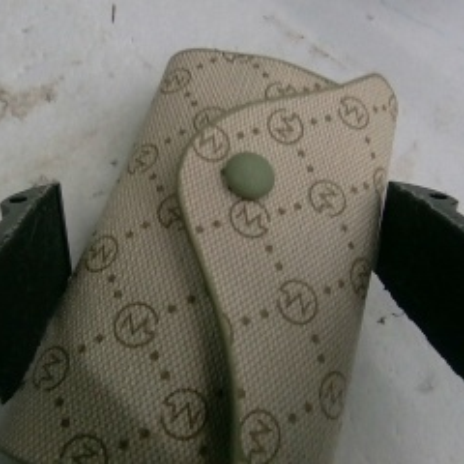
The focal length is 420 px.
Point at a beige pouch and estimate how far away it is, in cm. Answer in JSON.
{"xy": [190, 370], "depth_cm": 7.4}
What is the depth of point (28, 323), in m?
0.07
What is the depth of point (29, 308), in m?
0.07
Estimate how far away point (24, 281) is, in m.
0.07
